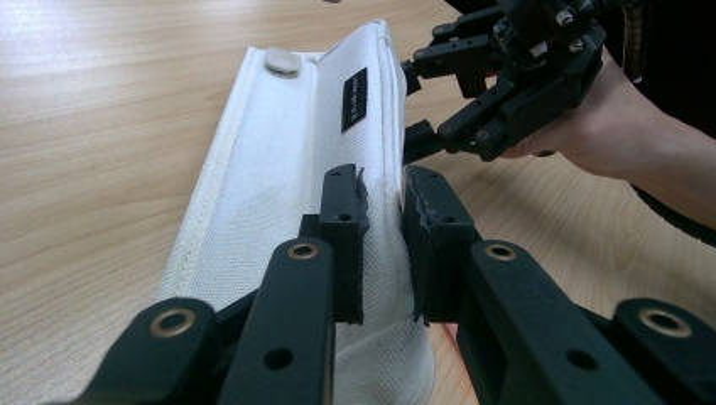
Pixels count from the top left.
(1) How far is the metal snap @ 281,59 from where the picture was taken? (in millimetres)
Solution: Its depth is about 264 millimetres.
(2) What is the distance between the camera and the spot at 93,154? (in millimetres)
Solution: 187 millimetres or so.
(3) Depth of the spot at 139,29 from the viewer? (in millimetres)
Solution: Close to 261 millimetres.
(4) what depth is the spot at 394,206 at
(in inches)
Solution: It's 4.7 inches away.
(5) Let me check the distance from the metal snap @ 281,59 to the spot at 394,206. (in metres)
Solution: Best guess: 0.190 metres.
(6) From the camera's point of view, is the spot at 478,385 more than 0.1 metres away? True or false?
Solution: False.
